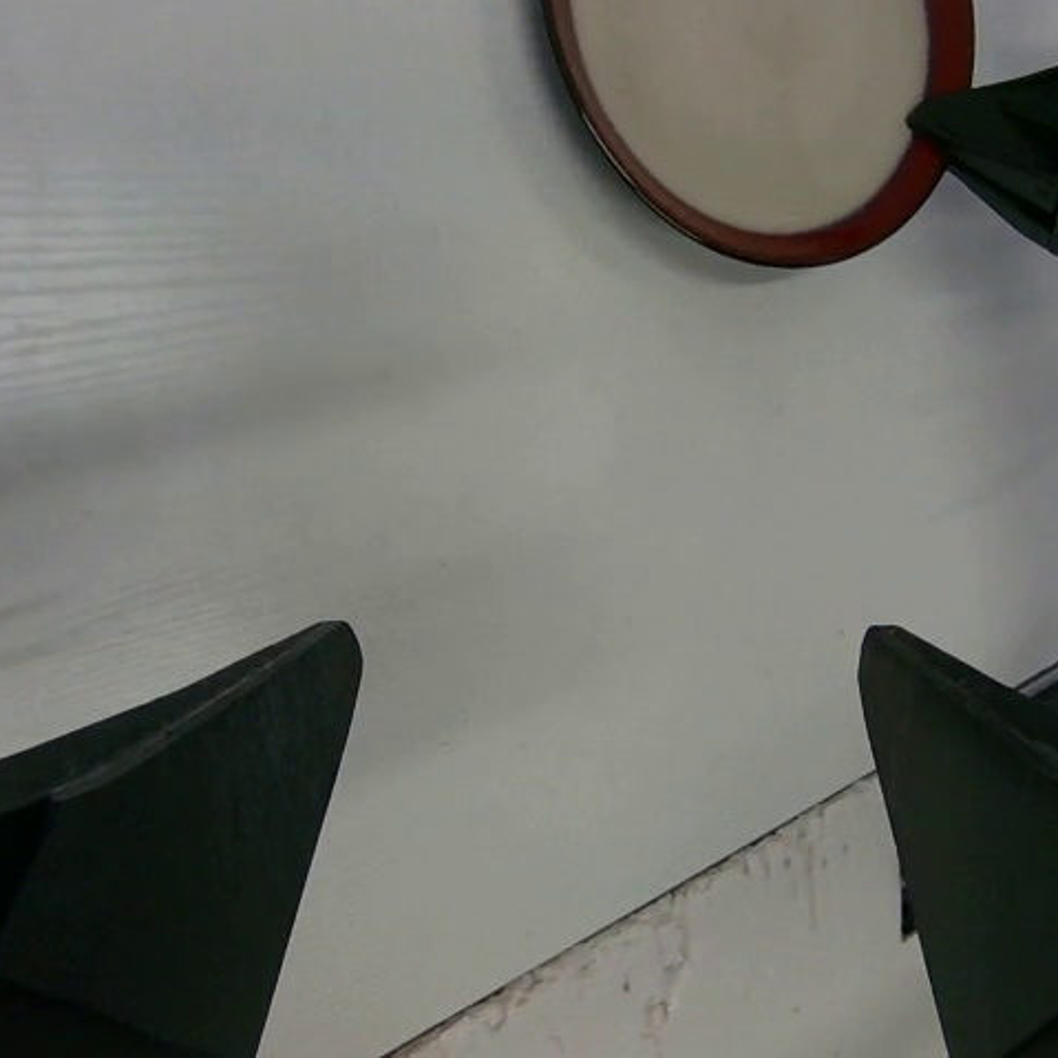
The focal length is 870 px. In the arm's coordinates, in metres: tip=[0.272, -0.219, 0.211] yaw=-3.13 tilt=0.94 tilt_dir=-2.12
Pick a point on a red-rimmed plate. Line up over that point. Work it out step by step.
Red-rimmed plate: pixel (705, 58)
Spot straight below the gripper: (305, 531)
Gap right in the image ≈ 0.152 m
Gap up in the image ≈ 0.181 m
Image right, in the arm's axes = (cos(yaw), sin(yaw)) = (cos(-3.13), sin(-3.13)) = (-1.000, -0.012)
Image up, in the arm's axes = (-sin(yaw), cos(yaw)) = (0.012, -1.000)
Move = gap right · image right + gap up · image up = 0.152 · (-1.000, -0.012) + 0.181 · (0.012, -1.000) = (-0.150, -0.183) m
New position = tip + move = (0.272, -0.219) + (-0.150, -0.183) = (0.122, -0.402) m
Distance to move = √((-0.150)² + (-0.183)²) = 0.237 m
Lined up before moving (within 0.02 m)? 0.237 ≥ 0.02, so no
